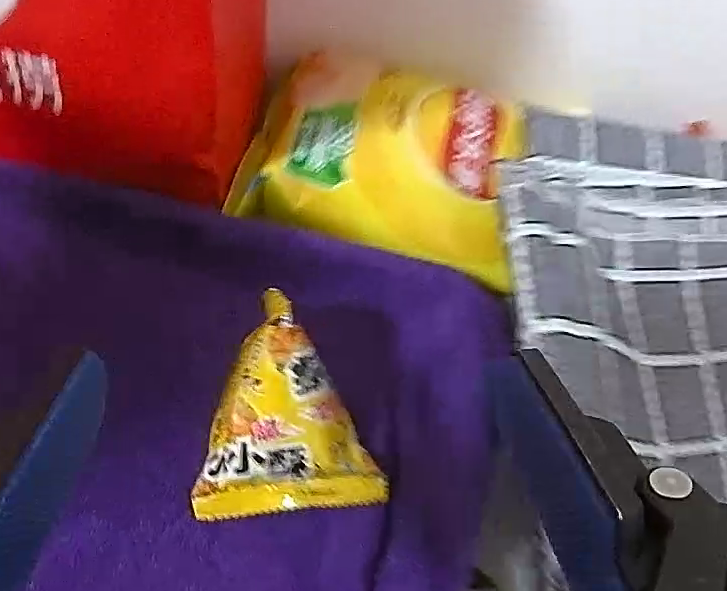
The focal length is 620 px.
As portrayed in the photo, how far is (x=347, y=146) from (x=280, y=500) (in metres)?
0.158

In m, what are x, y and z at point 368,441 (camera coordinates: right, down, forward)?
(0.003, 0.058, 0.238)

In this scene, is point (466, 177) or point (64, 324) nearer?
point (64, 324)

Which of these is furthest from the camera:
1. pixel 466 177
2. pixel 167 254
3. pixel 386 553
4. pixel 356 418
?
pixel 466 177

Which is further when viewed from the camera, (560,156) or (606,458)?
(560,156)

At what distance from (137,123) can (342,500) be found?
0.165 meters

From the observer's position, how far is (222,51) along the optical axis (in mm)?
207

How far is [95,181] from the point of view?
254 mm

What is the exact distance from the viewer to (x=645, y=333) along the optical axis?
0.861 ft

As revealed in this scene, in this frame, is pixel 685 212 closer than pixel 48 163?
No

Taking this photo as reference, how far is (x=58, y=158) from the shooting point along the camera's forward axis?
0.808 feet

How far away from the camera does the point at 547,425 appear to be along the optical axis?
89 millimetres

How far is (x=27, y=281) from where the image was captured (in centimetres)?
25.3

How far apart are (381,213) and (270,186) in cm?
5.1

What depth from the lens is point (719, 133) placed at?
346 millimetres

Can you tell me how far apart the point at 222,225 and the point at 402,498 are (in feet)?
0.441

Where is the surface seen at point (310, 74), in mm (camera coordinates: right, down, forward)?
(-26, -112, 299)

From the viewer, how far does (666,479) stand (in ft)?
0.250

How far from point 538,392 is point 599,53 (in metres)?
0.280

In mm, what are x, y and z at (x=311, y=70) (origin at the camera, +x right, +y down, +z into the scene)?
(-26, -116, 302)

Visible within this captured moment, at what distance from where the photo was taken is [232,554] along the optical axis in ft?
0.685

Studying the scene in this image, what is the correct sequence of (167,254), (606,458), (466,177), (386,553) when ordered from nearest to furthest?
(606,458), (386,553), (167,254), (466,177)

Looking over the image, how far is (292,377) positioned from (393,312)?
0.072 metres
